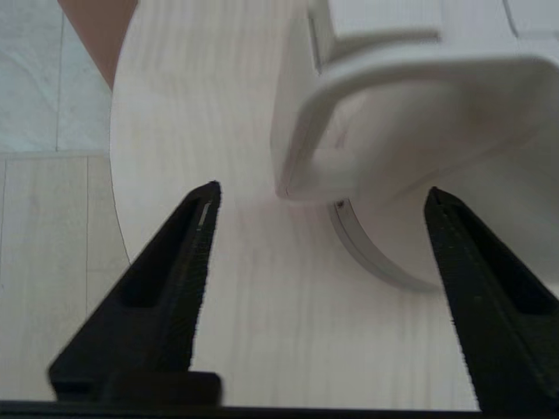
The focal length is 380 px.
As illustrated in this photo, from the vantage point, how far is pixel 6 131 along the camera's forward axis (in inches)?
40.61

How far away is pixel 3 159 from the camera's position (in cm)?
101.4

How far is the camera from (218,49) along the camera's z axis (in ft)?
0.940

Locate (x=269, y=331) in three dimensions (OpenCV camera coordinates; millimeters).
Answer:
(-6, 81, 251)

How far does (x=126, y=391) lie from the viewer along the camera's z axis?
0.206 feet

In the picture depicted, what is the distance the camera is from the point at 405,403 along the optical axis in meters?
0.244

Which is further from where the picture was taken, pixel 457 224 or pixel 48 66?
pixel 48 66

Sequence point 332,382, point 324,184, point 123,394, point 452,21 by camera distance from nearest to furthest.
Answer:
point 123,394
point 452,21
point 324,184
point 332,382

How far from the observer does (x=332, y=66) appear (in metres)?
0.096

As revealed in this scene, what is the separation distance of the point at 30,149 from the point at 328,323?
106.2 cm

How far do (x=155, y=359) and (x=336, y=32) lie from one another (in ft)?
0.267

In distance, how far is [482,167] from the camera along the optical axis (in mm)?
130

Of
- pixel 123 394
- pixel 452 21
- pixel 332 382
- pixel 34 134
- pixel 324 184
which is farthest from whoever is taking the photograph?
pixel 34 134

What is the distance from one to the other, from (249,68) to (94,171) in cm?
88.4

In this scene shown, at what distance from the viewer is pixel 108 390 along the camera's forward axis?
0.065 metres

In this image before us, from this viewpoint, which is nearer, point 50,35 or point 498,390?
point 498,390

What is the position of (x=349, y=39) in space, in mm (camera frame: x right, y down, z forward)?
(17, -40, 90)

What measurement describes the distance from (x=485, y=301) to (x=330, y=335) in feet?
0.582

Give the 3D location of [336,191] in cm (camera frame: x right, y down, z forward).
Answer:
(2.9, -0.9, 19.3)

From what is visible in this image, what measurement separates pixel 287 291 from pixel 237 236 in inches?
2.01

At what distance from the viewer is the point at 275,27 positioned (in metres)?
0.296

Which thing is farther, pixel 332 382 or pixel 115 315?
pixel 332 382
